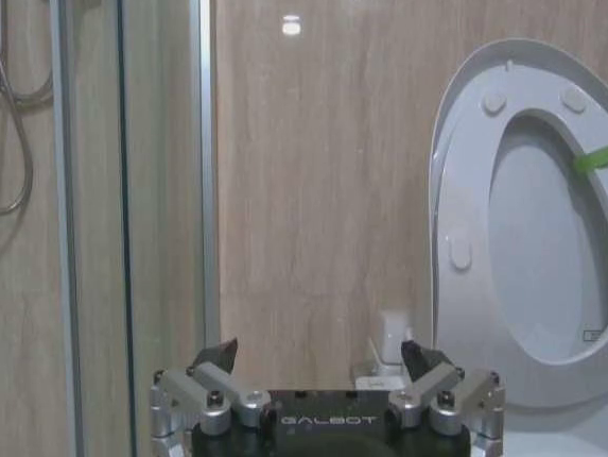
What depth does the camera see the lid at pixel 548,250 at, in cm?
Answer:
58.1
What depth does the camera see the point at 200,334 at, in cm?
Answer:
76.2
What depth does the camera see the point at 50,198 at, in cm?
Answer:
81.4
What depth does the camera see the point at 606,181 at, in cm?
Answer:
54.0
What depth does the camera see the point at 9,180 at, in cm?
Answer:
80.3
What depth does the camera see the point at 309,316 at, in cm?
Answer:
80.9
